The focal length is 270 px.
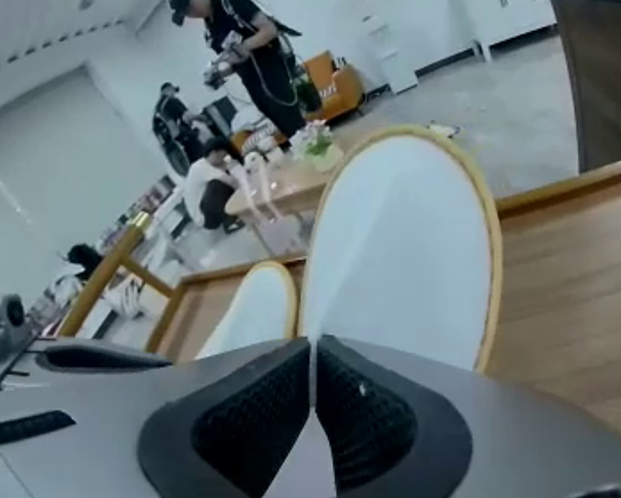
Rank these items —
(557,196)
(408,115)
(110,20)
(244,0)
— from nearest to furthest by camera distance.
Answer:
(557,196)
(244,0)
(408,115)
(110,20)

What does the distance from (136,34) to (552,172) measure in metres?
4.941

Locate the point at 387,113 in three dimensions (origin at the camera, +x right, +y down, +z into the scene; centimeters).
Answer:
(73.2, -126.1, 230.5)

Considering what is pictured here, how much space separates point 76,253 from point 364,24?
3.748 m

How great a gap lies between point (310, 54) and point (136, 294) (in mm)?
3146

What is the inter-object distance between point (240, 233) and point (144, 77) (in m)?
2.958

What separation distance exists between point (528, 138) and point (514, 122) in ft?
0.708

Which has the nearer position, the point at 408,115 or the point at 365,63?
the point at 408,115

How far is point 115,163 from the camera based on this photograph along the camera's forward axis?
2.898 metres

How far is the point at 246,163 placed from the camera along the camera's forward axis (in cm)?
114.9

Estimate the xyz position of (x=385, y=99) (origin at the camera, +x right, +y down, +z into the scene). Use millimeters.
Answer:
(828, -1614, 2623)

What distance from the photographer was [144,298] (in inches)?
79.23

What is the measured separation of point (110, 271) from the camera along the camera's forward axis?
14.38 inches

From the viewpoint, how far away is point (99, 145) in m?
2.723

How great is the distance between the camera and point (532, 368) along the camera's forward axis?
0.132m

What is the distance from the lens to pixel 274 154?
131.1 centimetres

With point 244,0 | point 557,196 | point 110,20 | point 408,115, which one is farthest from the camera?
point 110,20

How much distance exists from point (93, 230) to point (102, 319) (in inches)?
40.48

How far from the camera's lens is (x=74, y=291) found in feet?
7.410

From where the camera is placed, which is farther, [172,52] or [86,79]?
[172,52]

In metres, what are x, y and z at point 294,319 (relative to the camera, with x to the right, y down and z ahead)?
(-0.016, 0.070, 0.269)

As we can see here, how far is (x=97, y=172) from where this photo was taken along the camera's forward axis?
272.0 centimetres

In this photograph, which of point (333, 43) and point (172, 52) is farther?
point (172, 52)
